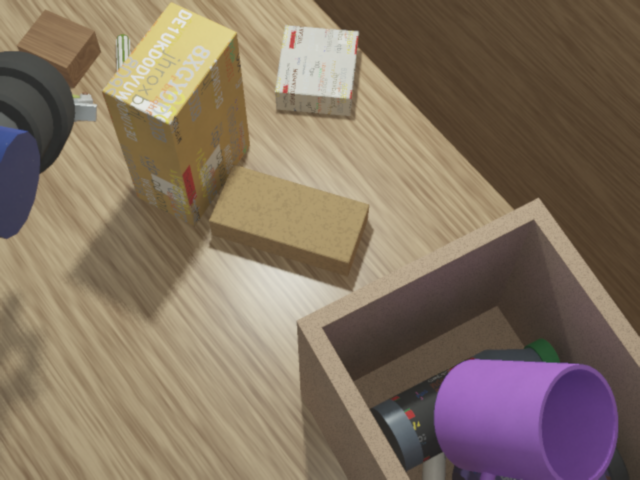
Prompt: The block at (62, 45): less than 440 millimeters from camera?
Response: Nope.

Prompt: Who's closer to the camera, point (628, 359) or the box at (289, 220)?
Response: Point (628, 359) is in front.

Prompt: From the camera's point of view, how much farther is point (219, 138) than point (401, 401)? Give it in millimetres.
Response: Depth difference is 128 millimeters.

